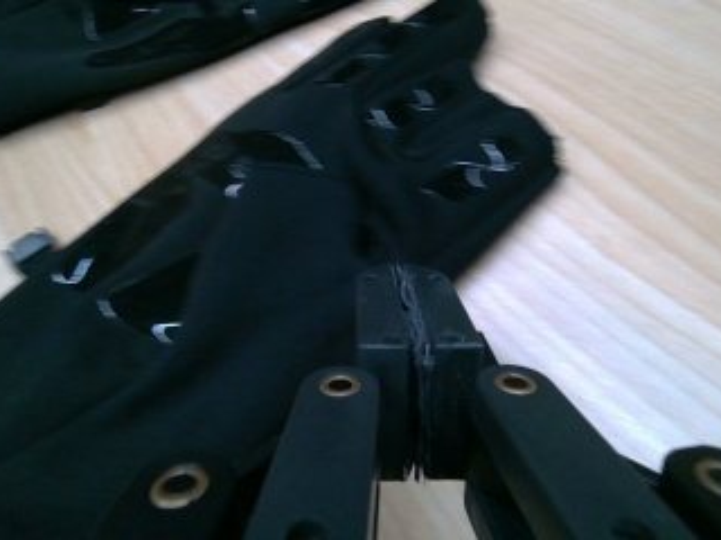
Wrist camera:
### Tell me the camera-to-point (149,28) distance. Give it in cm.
around 19.6 cm

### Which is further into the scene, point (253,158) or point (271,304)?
point (253,158)

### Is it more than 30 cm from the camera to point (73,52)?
no

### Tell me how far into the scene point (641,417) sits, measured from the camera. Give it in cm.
around 11.5 cm

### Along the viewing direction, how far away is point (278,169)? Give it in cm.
around 14.2 cm

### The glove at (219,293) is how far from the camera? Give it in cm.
around 12.2 cm

